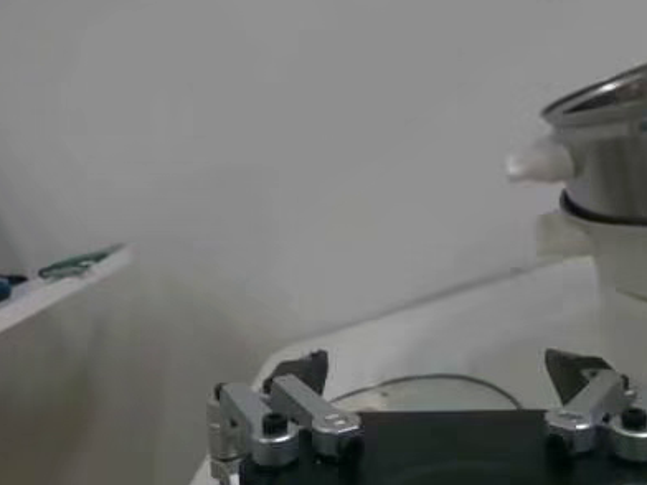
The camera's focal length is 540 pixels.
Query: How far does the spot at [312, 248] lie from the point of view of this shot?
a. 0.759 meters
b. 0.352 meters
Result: a
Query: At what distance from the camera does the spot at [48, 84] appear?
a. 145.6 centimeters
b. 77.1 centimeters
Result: b
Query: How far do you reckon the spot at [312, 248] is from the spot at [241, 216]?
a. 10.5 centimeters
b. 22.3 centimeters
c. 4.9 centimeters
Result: a
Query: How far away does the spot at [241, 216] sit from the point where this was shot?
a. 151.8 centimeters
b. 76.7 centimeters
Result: b
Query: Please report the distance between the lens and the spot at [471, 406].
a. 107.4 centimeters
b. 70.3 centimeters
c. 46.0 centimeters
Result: c
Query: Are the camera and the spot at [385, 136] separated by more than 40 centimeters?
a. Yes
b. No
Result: a
